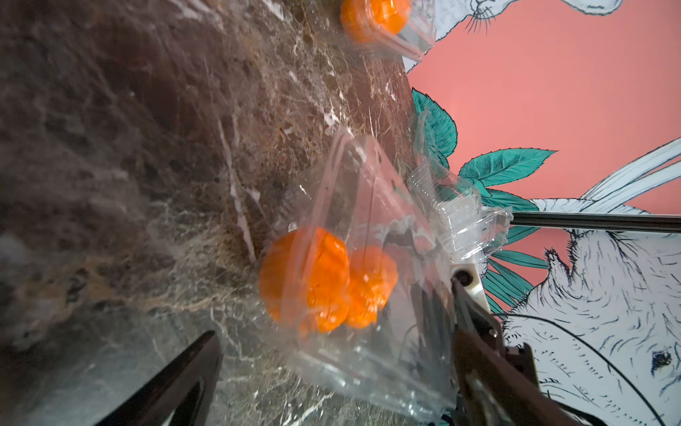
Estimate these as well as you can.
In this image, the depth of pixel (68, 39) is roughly 8.6 cm.
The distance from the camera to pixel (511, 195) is 73.0 cm.
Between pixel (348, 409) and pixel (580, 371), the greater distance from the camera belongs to pixel (580, 371).
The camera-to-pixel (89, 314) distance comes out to 9.2 cm.
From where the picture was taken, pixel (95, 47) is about 9.2 cm away.
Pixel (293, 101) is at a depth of 18.5 cm.
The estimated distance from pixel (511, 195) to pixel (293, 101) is 79.3 cm.
